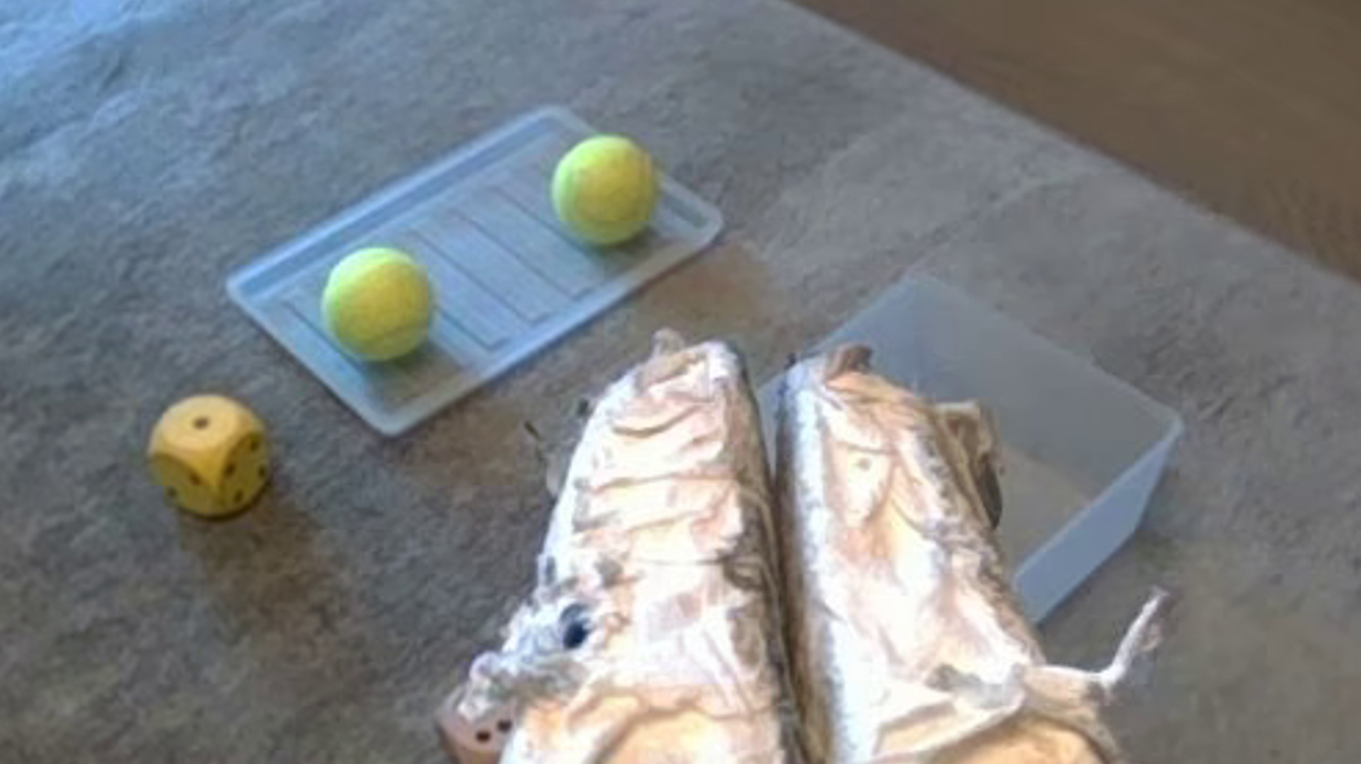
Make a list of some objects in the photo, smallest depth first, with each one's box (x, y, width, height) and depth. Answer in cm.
- clear plastic container: [823, 273, 361, 350], 95.8 cm
- yellow die: [149, 394, 122, 125], 96.4 cm
- yellow tennis ball: [323, 245, 110, 119], 102.8 cm
- yellow tennis ball: [552, 135, 111, 110], 108.8 cm
- clear plastic container: [226, 108, 497, 328], 110.9 cm

